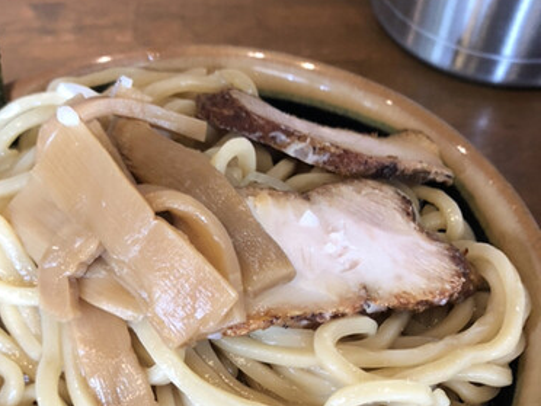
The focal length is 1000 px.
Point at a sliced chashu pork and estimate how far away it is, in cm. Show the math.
Pixel: (352, 256)
Endpoints: (282, 248), (469, 262)
Span in pixels = √((469 − 282)² + (262 − 248)²) = 188 px
Actual span ≈ 5.3 cm
Distance = focal length × actual span / span in pixels = 1000 × 5.3 / 188 = 28.2 cm
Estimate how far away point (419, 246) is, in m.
0.289
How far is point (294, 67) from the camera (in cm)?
33.5
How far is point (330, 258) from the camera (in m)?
0.284
